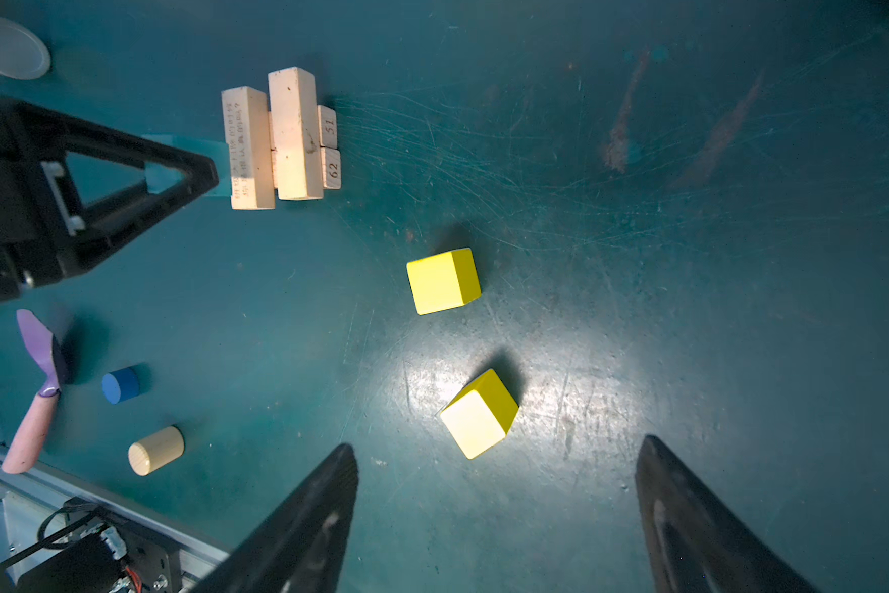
Which side of centre, left or right, is the only one the tan cylinder near [159, 448] is present in?
[A] right
[B] left
[B]
Which side of the gripper, right or left, faces away from the tan cylinder near [159, 448] in the camera image?
[A] right
[B] left
[A]
